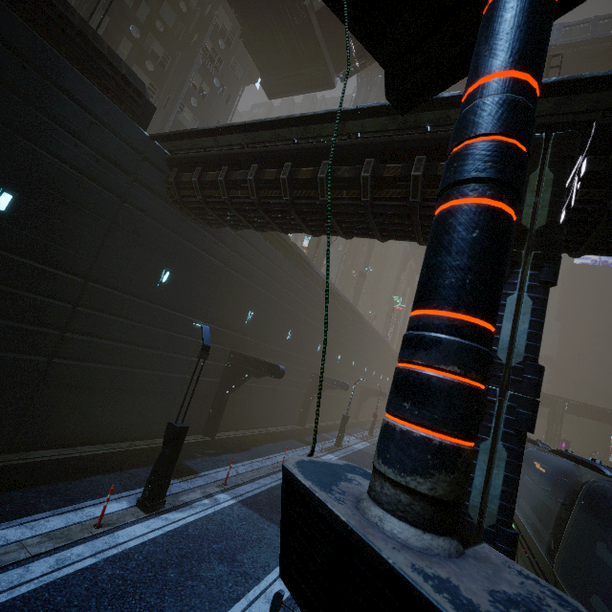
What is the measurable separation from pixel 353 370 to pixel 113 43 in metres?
37.1

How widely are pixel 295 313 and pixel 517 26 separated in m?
22.8

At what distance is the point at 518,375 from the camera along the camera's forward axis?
597 cm

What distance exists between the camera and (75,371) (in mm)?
10914

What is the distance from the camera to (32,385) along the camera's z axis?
396 inches

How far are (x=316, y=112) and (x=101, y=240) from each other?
868 cm

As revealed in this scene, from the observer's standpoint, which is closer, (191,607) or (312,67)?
(191,607)

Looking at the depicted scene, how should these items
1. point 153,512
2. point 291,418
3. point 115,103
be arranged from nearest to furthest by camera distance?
point 153,512 → point 115,103 → point 291,418

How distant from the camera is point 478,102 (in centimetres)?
110

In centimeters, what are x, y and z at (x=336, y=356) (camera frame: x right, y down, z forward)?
(332, 553, 3372)

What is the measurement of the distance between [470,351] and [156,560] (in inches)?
377

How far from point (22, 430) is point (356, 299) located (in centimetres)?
4264

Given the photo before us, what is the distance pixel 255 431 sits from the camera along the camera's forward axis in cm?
2127

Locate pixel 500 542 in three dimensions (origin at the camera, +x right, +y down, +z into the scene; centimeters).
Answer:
(340, 413, 534)

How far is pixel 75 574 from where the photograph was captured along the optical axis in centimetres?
626

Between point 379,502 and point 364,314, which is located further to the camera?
point 364,314

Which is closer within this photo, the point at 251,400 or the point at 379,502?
the point at 379,502

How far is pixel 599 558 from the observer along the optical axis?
25.2 ft

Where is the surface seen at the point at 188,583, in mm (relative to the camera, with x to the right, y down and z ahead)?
(-2635, 6248, 6883)

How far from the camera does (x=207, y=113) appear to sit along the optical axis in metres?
25.3

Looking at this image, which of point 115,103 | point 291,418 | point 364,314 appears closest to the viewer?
point 115,103

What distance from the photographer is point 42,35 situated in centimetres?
895

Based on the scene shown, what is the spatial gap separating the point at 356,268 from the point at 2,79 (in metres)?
56.9
